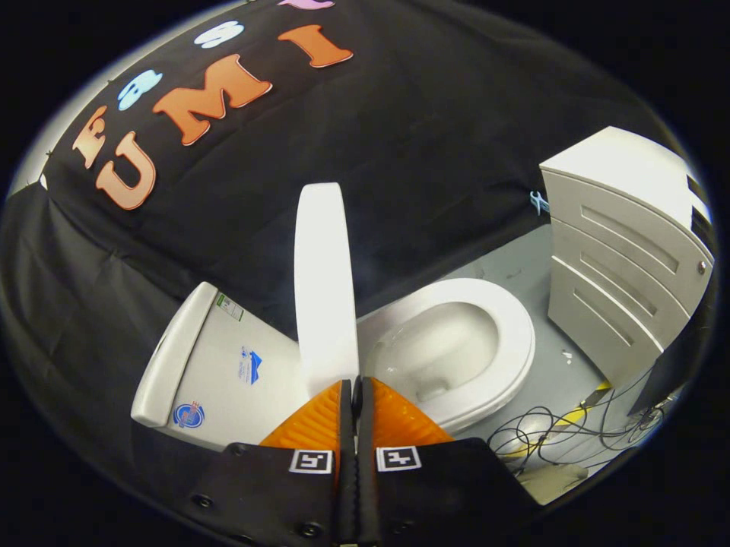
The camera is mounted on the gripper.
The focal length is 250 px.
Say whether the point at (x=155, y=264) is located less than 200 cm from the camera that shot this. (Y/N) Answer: Y
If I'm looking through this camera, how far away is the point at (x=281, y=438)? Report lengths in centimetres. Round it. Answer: about 7 cm
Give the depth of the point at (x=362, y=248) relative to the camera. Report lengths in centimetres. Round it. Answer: about 111 cm
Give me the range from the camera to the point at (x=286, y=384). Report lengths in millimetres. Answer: about 448 mm
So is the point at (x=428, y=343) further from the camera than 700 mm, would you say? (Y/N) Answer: N
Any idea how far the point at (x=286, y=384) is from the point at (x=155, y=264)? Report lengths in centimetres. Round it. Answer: about 100 cm
